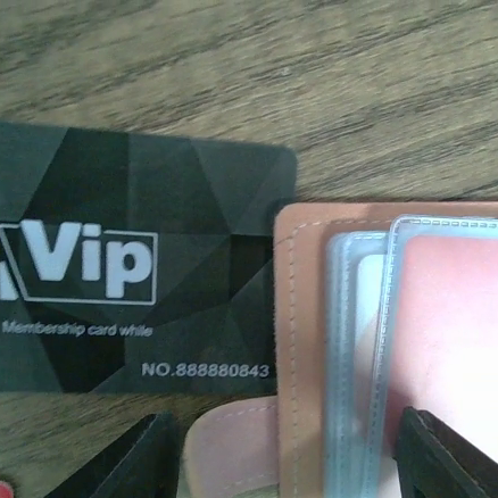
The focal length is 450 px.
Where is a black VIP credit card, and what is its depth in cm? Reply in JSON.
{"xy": [92, 260], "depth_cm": 8.9}
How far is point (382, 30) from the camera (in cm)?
9.1
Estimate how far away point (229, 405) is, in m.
0.098
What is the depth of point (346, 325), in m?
0.094
